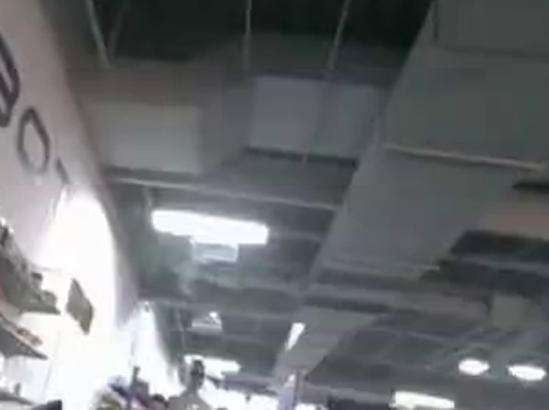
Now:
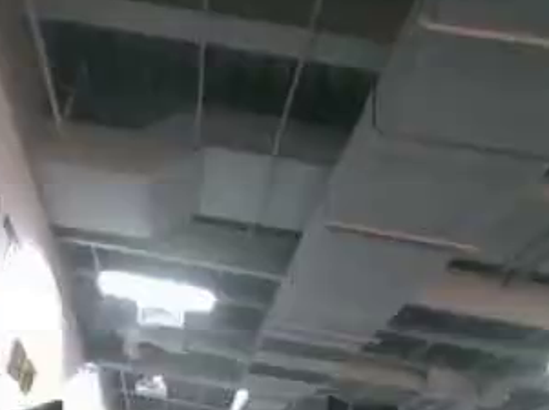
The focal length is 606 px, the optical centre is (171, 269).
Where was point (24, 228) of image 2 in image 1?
[75, 169]
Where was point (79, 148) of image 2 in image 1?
[126, 84]
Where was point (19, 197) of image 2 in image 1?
[69, 138]
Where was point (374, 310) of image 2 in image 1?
[434, 238]
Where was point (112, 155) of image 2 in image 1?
[160, 90]
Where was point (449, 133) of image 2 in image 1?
[519, 43]
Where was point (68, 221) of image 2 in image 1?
[118, 160]
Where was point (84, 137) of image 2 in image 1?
[131, 72]
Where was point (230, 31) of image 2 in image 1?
out of view
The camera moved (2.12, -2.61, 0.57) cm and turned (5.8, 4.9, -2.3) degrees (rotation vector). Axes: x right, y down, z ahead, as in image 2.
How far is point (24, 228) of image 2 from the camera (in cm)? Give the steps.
Same point in image 1: (75, 169)
Lens distortion: small
Without the rotation = (75, 169) rotated by (-5.8, -4.9, 2.3) degrees = (25, 225)
Disparity in y = 225 - 228 = -3 px, too small to triangulate
Depth ≈ 544.8 cm
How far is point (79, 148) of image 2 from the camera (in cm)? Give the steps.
Same point in image 1: (126, 84)
Lens distortion: small
Without the rotation = (126, 84) rotated by (-5.8, -4.9, 2.3) degrees = (81, 145)
Disparity in y = 145 - 148 = -3 px, too small to triangulate
Depth ≈ 491.1 cm
